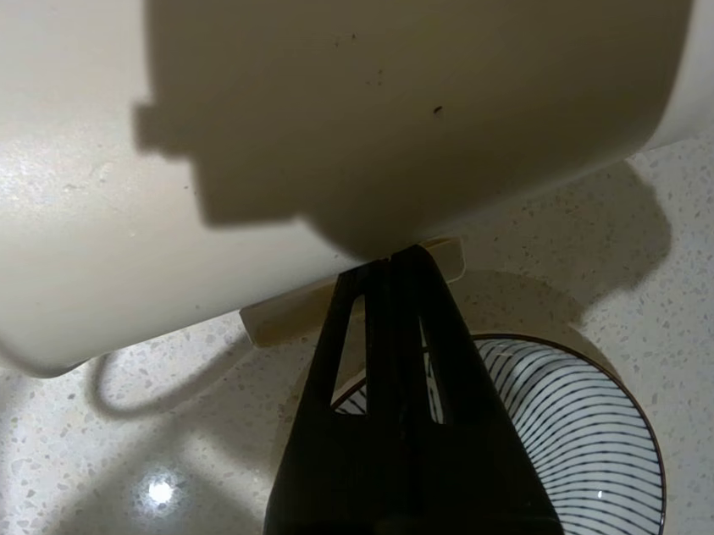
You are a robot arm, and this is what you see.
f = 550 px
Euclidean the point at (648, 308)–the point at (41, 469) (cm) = 28.4
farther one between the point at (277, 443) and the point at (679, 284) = point at (679, 284)
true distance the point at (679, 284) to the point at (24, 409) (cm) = 30.2
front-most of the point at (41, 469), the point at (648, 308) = point at (41, 469)
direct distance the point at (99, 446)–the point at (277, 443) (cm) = 7.1
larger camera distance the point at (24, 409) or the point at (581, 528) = point at (581, 528)
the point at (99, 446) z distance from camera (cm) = 21.2
